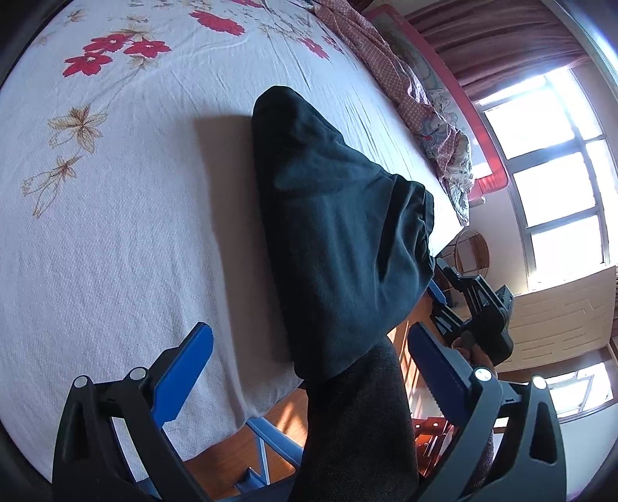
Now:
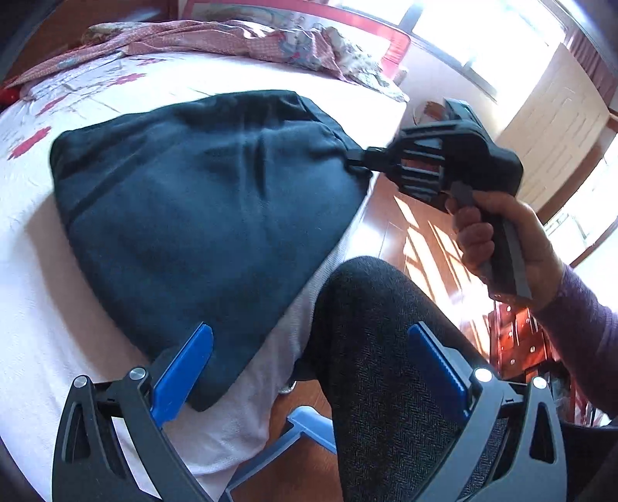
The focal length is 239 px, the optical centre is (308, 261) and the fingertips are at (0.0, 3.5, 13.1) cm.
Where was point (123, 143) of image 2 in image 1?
[330, 160]
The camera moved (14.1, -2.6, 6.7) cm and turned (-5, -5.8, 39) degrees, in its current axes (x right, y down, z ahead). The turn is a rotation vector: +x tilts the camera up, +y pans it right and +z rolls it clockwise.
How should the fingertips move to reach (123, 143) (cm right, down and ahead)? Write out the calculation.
In image 1: (330, 160)
Lens distortion: too large to triangulate
Depth ≈ 17.0 cm
Right of the camera ≈ -19.4 cm
Down from the camera ≈ -12.3 cm
Offset = (right, down, depth) − fingertips = (-19.4, -12.3, 17.0) − (0.0, 3.5, 13.1) = (-19.4, -15.8, 3.9) cm
Would closing now pinch that exact spot? no
